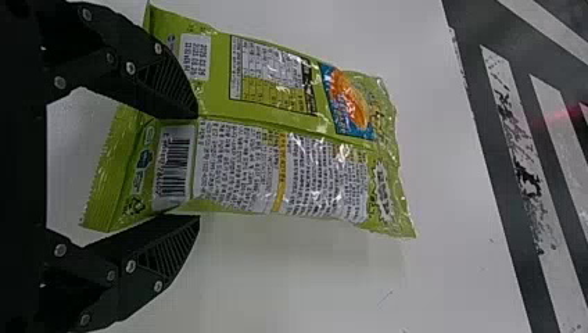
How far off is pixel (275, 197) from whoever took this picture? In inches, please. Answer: Approximately 7.7 inches.
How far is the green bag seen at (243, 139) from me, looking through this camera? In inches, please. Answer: Approximately 7.6 inches.
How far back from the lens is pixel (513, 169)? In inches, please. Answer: Approximately 79.5 inches.
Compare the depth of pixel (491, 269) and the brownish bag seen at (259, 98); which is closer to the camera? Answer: Can't see any brownish bag.
